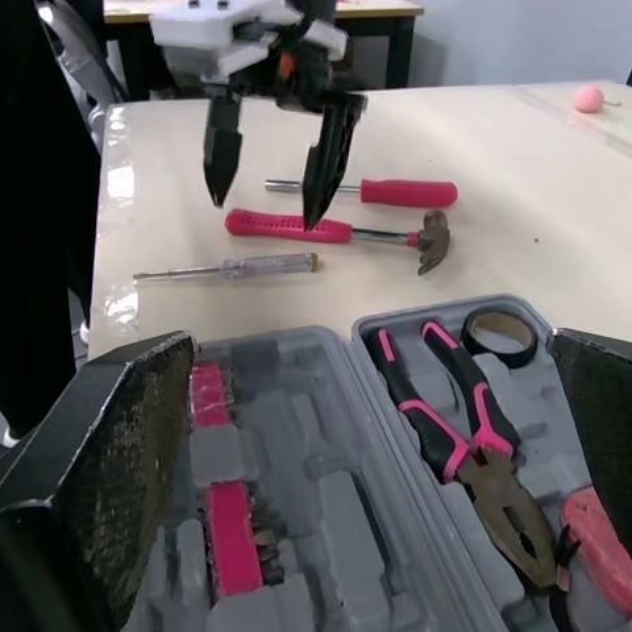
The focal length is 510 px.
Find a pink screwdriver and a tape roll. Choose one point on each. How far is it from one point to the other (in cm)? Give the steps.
Pink screwdriver: at (423, 194), depth ≈ 44.6 cm
Tape roll: at (487, 321), depth ≈ 31.2 cm
Gap in the image plane ≈ 10.9 cm
Depth gap = 44.6 - 31.2 = 13.4 cm
Straight-line distance = √(gap in the image plane² + depth gap²) = √(10.9² + 13.4²) = 17.3 cm
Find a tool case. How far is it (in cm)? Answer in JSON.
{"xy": [389, 552], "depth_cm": 20.8}
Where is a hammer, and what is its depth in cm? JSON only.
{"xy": [432, 240], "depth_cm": 38.6}
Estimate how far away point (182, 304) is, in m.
0.342
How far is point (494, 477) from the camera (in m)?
0.228
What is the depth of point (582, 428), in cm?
8.9
